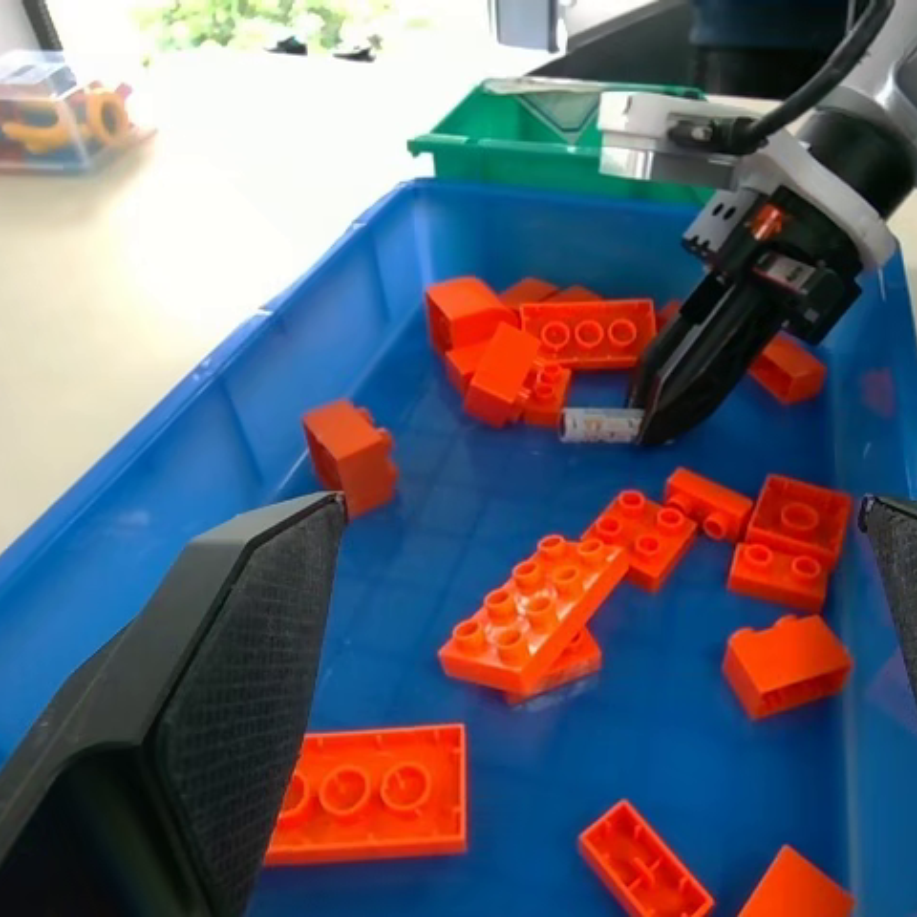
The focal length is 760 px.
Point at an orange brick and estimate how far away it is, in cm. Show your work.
Position in the image: (377, 793)
Edges: (361, 732), (370, 858)
Apparent span = √((370 − 361)² + (858 − 732)²) = 126 px
True span ≈ 3.0 cm
Distance = focal length × true span ÷ apparent span = 760 × 3.0 ÷ 126 = 18.1 cm
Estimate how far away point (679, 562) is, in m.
0.251
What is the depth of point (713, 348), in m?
0.272
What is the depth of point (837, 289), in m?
0.247
